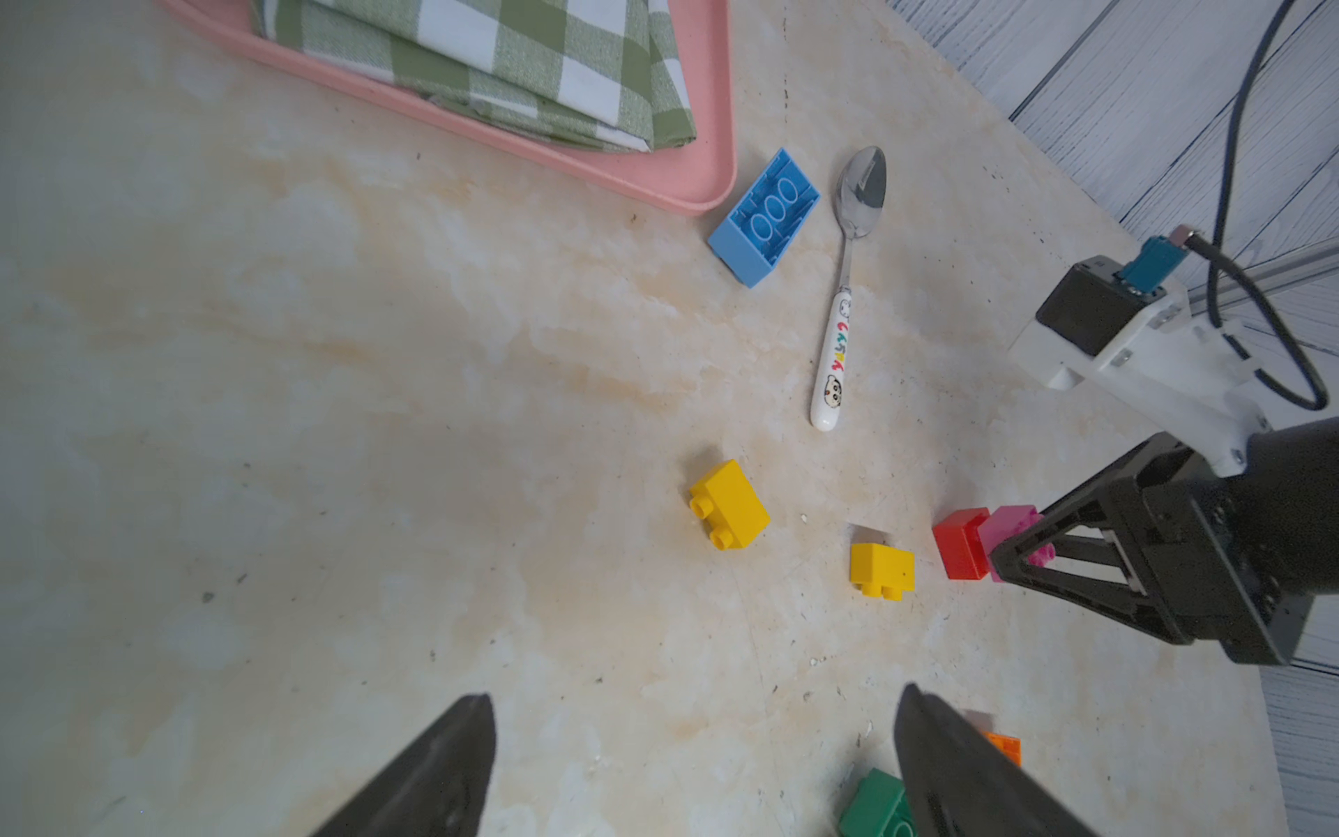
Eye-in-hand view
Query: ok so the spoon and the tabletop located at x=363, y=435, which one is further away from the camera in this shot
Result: I think the spoon.
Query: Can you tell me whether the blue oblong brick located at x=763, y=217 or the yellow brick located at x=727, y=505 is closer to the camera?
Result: The yellow brick is closer.
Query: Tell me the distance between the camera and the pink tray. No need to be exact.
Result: Estimated at 24 centimetres.
